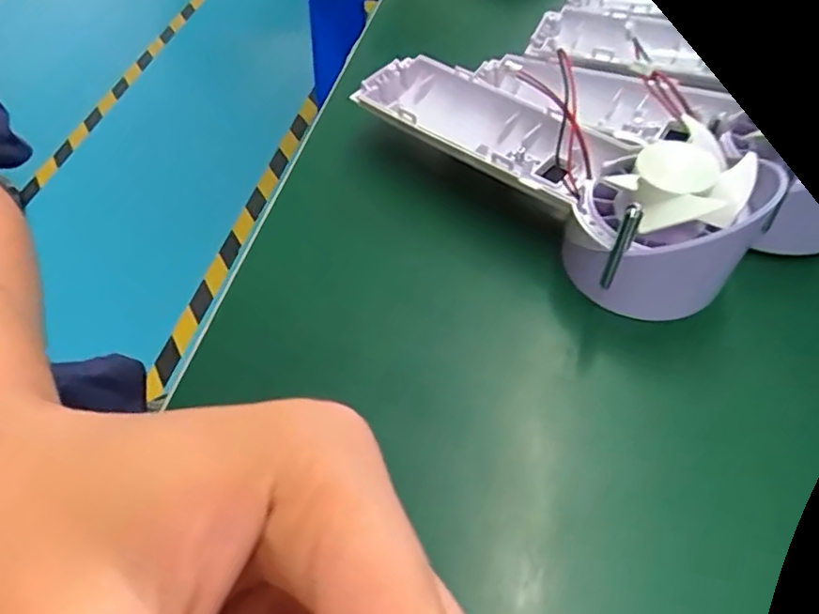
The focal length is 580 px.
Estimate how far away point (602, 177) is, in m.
0.222
